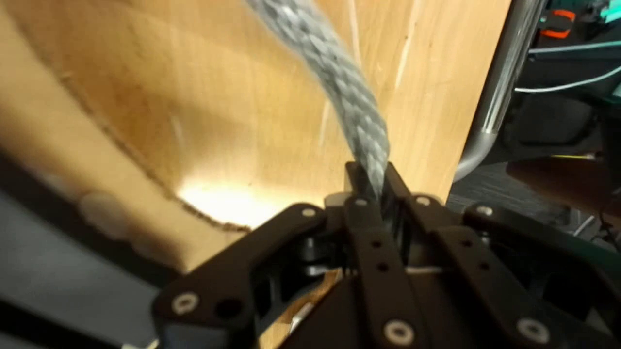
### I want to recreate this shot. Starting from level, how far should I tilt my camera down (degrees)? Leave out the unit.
55

